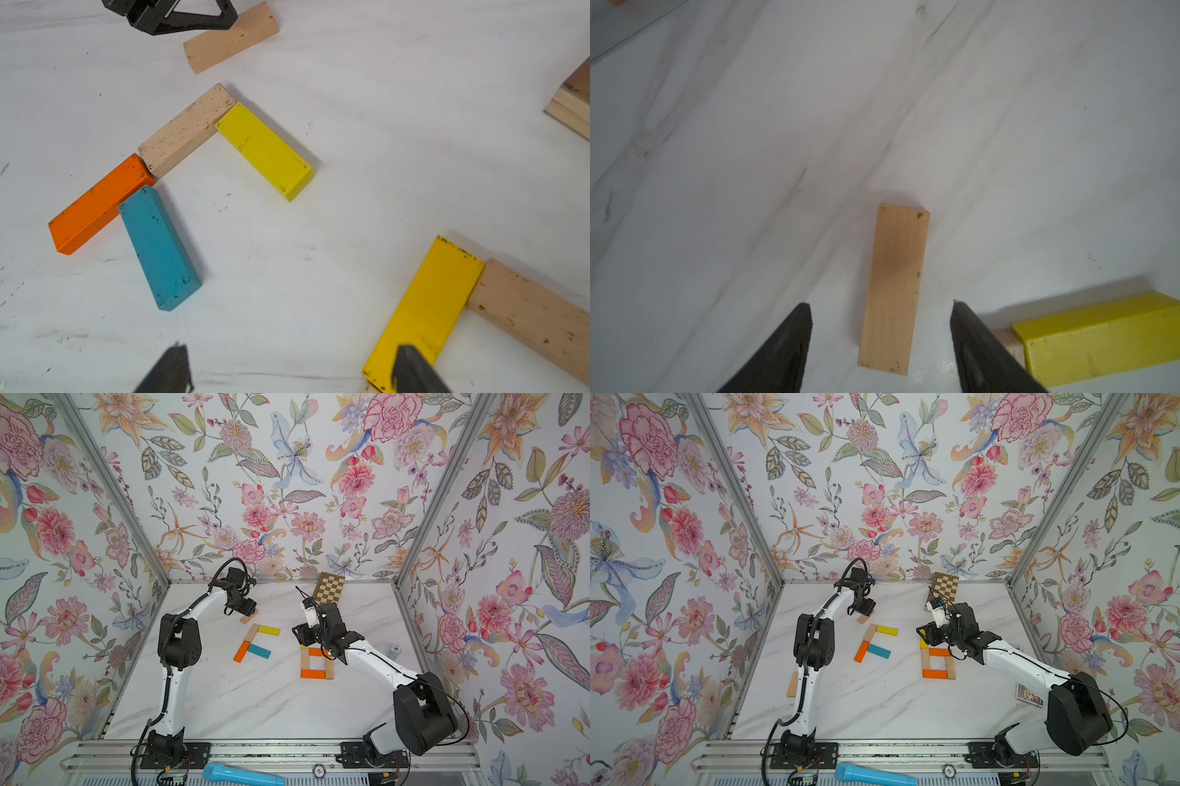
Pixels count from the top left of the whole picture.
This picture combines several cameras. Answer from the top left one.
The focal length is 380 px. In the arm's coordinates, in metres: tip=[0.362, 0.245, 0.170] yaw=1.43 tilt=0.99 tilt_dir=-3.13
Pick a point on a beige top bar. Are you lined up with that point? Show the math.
Beige top bar: at (572, 336)
Where the gripper would land, going straight down: (349, 379)
Error right in the image ≈ 0.120 m
Error up in the image ≈ 0.018 m
Image right, in the arm's axes = (cos(yaw), sin(yaw)) = (cos(1.43), sin(1.43)) = (0.140, 0.990)
Image up, in the arm's axes = (-sin(yaw), cos(yaw)) = (-0.990, 0.140)
Move = error right × image right + error up × image up = 0.120 × (0.140, 0.990) + 0.018 × (-0.990, 0.140) = (-0.001, 0.121) m
Target = tip + move = (0.362, 0.245) + (-0.001, 0.121) = (0.361, 0.366) m
Distance to move = √((-0.001)² + 0.121²) = 0.121 m
Lined up (within 0.02 m)? 0.121 ≥ 0.02, so no
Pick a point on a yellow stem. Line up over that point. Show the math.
Yellow stem: at (431, 306)
Where the gripper would land, going straight down: (349, 379)
Error right in the image ≈ 0.052 m
Error up in the image ≈ 0.035 m
Image right, in the arm's axes = (cos(yaw), sin(yaw)) = (cos(1.43), sin(1.43)) = (0.140, 0.990)
Image up, in the arm's axes = (-sin(yaw), cos(yaw)) = (-0.990, 0.140)
Move = error right × image right + error up × image up = 0.052 × (0.140, 0.990) + 0.035 × (-0.990, 0.140) = (-0.027, 0.056) m
Target = tip + move = (0.362, 0.245) + (-0.027, 0.056) = (0.335, 0.301) m
Distance to move = √((-0.027)² + 0.056²) = 0.062 m
Lined up before moving (within 0.02 m)? 0.062 ≥ 0.02, so no
